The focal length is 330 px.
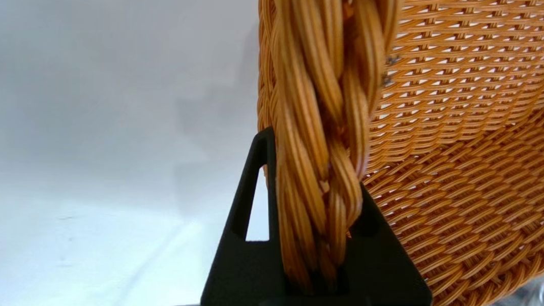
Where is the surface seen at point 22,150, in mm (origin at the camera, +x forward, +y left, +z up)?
(190, 147, 2)

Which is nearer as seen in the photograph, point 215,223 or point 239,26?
point 239,26

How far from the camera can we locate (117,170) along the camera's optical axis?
23.1 cm

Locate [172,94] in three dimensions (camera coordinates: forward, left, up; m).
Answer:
(0.231, 0.070, 0.041)

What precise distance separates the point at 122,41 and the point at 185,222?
161mm

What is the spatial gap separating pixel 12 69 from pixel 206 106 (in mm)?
118

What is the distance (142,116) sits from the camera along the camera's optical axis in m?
0.224

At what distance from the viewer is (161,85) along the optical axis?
0.732 feet

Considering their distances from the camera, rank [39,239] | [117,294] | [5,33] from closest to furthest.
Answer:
[5,33], [39,239], [117,294]

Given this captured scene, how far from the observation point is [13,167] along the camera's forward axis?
0.629ft

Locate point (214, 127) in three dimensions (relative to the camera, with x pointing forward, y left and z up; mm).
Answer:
(264, 46, 21)

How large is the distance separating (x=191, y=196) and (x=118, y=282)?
95 millimetres

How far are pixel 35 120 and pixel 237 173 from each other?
158mm

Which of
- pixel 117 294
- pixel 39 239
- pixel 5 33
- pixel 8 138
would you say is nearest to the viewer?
pixel 5 33

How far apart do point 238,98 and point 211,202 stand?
0.099m

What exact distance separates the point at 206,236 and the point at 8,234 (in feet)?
0.498

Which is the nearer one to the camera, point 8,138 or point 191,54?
point 8,138

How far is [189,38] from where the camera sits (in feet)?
0.721

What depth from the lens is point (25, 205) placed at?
0.205m

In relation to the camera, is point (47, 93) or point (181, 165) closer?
point (47, 93)

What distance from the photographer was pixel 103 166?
0.224 meters

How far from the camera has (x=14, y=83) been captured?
0.174 meters

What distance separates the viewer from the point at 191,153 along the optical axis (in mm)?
262
